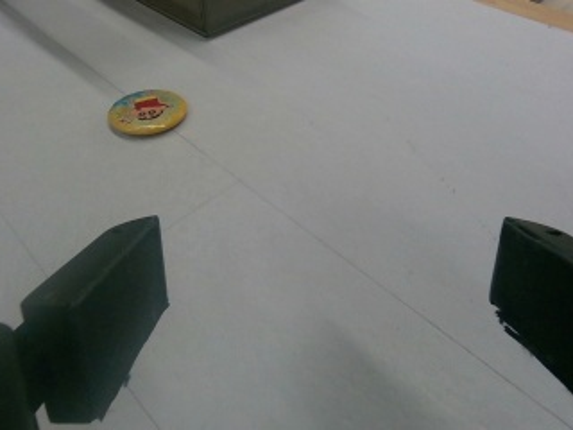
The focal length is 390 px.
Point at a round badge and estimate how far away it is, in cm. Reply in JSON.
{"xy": [149, 111], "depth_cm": 22.2}
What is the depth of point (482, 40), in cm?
29.9
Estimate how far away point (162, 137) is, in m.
0.216
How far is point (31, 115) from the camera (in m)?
0.228
